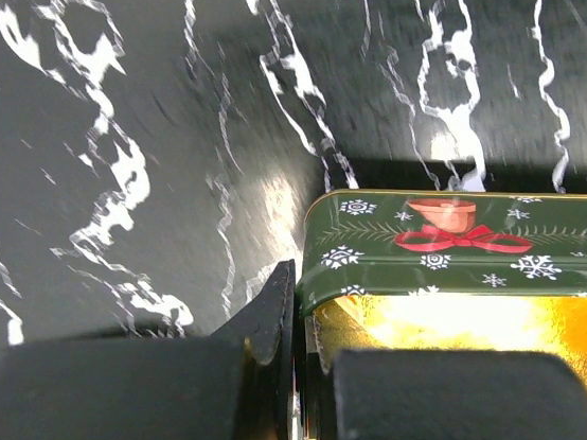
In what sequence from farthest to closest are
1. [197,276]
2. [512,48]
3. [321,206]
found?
[197,276] > [512,48] > [321,206]

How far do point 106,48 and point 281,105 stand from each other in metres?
0.081

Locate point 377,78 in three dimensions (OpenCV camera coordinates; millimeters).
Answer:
(35, -59, 170)

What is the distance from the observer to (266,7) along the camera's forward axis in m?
0.169

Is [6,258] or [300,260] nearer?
[300,260]

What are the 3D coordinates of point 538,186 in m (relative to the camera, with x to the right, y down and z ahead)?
(0.106, -0.015, 0.173)

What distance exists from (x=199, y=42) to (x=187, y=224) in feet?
0.268

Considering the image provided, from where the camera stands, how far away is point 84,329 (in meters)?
0.226

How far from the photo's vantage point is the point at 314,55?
0.562 feet

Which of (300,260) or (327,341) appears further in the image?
(300,260)

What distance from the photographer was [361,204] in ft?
0.433

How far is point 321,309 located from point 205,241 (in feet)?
0.363

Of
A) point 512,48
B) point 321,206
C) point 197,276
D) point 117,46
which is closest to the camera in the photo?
point 321,206

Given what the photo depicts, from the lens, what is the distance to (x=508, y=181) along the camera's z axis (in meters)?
0.174

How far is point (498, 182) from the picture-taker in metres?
0.175

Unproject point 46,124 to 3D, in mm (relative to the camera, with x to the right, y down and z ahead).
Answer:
(-116, -45, 196)

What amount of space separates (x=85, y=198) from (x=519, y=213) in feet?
0.619

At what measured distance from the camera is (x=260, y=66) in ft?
0.576

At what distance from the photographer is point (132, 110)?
188mm

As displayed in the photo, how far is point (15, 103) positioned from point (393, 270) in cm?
19.2

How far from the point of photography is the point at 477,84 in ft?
0.543

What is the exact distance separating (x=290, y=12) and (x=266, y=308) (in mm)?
125

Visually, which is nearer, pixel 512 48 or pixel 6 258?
pixel 512 48
